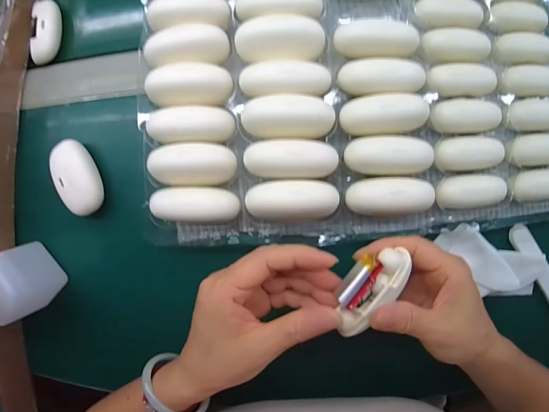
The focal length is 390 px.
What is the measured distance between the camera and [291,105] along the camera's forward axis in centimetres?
27.0

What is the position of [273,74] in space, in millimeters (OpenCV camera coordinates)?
(0, -97, 272)

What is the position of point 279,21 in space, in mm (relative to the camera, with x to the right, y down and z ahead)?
(6, -139, 268)

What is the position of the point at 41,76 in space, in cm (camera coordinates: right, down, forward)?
(-23.5, -12.6, 31.9)

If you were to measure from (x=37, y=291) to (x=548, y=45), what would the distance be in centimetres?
51.8

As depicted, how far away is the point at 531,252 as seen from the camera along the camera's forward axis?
295 millimetres

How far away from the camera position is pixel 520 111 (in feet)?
0.891

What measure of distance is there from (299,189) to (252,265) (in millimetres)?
77

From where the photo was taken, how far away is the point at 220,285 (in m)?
0.229

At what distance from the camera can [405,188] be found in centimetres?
27.7

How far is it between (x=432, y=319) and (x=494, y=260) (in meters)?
0.121

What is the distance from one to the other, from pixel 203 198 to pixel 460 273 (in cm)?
19.2

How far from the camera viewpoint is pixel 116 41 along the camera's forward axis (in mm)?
320

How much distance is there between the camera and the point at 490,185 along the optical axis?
28.6 cm

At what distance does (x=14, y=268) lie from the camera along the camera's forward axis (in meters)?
0.269

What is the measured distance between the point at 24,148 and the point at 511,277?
1.597 ft

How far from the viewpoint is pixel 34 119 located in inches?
12.81
